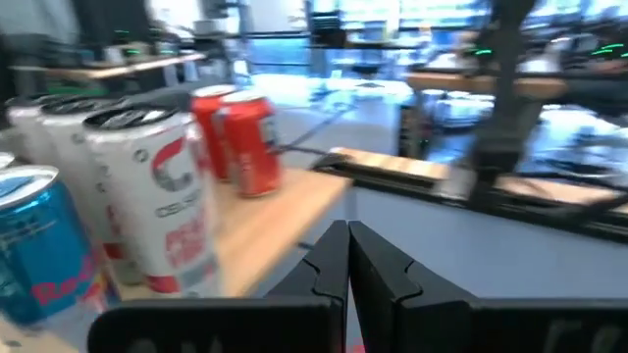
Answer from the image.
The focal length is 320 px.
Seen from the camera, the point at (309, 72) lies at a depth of 375cm.
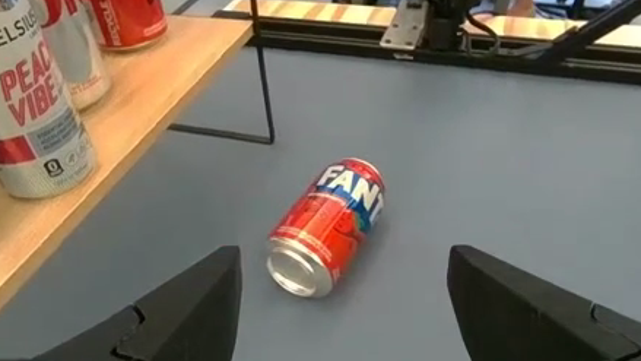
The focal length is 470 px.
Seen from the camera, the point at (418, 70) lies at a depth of 64cm.
